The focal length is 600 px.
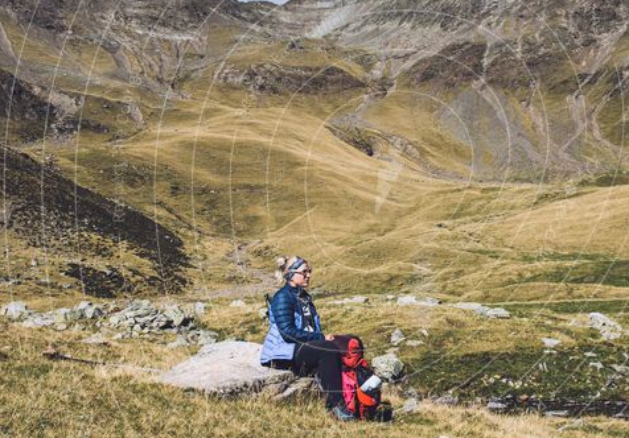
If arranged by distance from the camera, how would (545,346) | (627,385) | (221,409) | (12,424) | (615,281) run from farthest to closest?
1. (615,281)
2. (545,346)
3. (627,385)
4. (221,409)
5. (12,424)

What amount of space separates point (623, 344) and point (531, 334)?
4.85 m

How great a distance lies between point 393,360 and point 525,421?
38.1 feet

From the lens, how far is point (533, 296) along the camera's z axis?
53.6 m

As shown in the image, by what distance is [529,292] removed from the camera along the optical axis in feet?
179

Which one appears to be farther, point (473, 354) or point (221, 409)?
point (473, 354)

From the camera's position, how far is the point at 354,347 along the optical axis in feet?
46.4

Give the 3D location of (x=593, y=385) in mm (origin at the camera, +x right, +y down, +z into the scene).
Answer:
(13052, 7839, 26769)

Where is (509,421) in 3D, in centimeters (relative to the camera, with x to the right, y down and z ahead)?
(590, 614, 1763)

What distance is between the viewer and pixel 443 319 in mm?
35567

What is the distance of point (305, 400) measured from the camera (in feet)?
49.3

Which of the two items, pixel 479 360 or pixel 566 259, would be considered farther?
pixel 566 259

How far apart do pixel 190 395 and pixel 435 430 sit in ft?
19.5

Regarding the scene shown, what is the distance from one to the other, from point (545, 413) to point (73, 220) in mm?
73613

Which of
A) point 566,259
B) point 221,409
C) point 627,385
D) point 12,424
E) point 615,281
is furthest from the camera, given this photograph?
point 566,259

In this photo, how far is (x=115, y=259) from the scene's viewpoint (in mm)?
80700

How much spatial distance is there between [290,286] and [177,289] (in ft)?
222

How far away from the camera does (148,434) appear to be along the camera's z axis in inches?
461

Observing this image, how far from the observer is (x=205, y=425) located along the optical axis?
12582 millimetres

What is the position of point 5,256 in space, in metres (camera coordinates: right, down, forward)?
(-34.01, 4.19, 71.86)

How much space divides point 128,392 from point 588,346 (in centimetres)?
2554

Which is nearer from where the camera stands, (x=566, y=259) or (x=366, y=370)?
(x=366, y=370)

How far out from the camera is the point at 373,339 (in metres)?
35.0
